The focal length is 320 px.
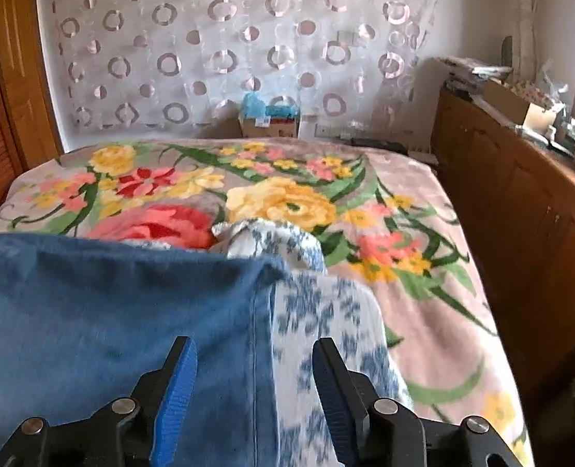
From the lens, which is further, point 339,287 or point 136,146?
point 136,146

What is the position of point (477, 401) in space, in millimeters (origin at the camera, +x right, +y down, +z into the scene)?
(328, 262, 426)

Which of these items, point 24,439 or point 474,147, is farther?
point 474,147

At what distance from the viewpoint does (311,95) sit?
1735mm

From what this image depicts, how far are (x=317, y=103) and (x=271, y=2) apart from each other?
2.095ft

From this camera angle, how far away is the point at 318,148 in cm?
118.2

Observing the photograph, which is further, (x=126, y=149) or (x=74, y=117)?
(x=74, y=117)

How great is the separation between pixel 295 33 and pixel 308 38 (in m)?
0.070

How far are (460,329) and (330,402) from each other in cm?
56.9

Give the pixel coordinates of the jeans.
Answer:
(91, 318)

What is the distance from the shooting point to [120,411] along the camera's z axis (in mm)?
66

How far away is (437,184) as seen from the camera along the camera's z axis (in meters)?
1.046

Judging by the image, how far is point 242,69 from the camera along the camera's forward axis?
165.1 centimetres

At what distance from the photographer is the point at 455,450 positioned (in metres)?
0.064

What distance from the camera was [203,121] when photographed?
1805mm

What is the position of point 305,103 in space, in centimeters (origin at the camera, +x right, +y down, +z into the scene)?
(11.3, -74.3, 176.0)

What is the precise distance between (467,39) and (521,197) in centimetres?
106.0

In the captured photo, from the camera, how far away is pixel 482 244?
1318 millimetres
